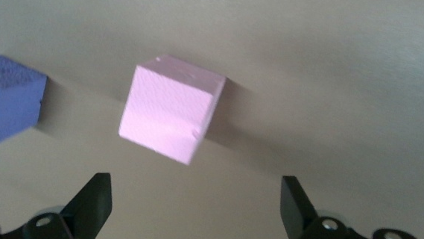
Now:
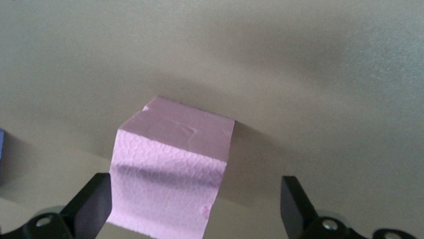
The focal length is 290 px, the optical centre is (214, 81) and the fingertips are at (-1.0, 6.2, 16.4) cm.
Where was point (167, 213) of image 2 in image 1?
[167, 132]
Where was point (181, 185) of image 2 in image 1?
[178, 110]
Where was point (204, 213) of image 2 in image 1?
[193, 133]
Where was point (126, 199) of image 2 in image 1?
[137, 119]
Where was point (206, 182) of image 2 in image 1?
[196, 109]
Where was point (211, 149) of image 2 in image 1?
[203, 87]
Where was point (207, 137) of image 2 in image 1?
[202, 81]
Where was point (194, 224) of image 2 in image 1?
[186, 141]
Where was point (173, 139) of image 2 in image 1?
[176, 77]
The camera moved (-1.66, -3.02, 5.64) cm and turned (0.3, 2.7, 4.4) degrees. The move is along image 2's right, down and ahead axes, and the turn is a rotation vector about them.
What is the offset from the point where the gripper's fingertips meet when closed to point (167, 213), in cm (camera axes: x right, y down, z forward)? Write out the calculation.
In image 1: (167, 132)
Lens distortion: small
With the camera's turn undone = (167, 132) rotated by (-0.3, -2.7, -4.4) degrees = (157, 138)
Disparity in y = 138 − 213 = -75 px
Pixels from centre = 138 − 81 = 57 px
Depth = (focal length × move down − pixels from centre × move ahead) / disparity = (290 × (-3.02) − 57 × 5.64) / (-75) = (-875.8 − 321.48) / (-75) = -1197.28 / (-75) = 16.0 cm
Right of the camera = (x − centre x) × depth / focal length = (167 − 214) × 16.0 / 290 = -2.6 cm
Down from the camera = (y − centre y) × depth / focal length = (213 − 81) × 16.0 / 290 = 7.3 cm
From the fingertips = (right, down, depth) − fingertips = (-2.6, 7.3, 16.0) − (-1.0, 6.2, 16.4) = (-1.6, 1.1, -0.4) cm
Between the fingers? maybe
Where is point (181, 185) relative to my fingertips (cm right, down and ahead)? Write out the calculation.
In image 1: (178, 110)
Lens distortion: small
With the camera's turn undone = (178, 110) rotated by (-0.3, -2.7, -4.4) degrees = (166, 115)
Disparity in y = 115 − 185 = -70 px
Pixels from centre = 115 − 81 = 34 px
Depth = (focal length × move down − pixels from centre × move ahead) / disparity = (290 × (-3.02) − 34 × 5.64) / (-70) = (-875.8 − 191.76) / (-70) = -1067.56 / (-70) = 15.3 cm
Right of the camera = (x − centre x) × depth / focal length = (181 − 214) × 15.3 / 290 = -1.7 cm
Down from the camera = (y − centre y) × depth / focal length = (185 − 81) × 15.3 / 290 = 5.5 cm
From the fingertips = (right, down, depth) − fingertips = (-1.7, 5.5, 15.3) − (-1.0, 6.2, 16.4) = (-0.7, -0.7, -1.1) cm
Between the fingers? yes
